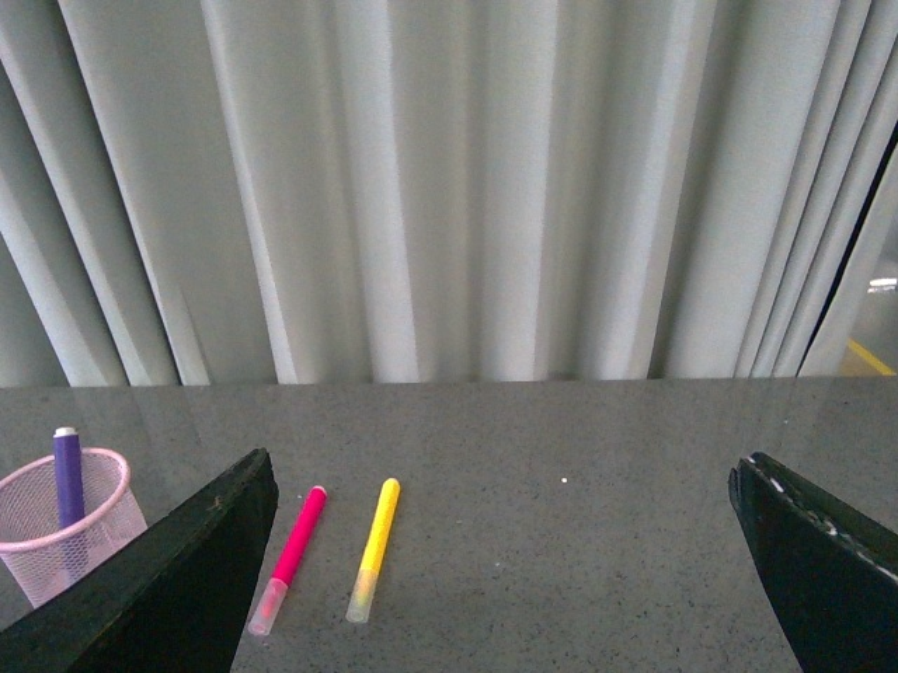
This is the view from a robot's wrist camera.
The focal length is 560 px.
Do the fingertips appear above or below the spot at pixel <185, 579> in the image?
above
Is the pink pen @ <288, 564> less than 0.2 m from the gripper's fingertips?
no
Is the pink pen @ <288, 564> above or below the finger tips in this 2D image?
below
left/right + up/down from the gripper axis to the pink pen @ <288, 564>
left 0.130 m, down 0.283 m
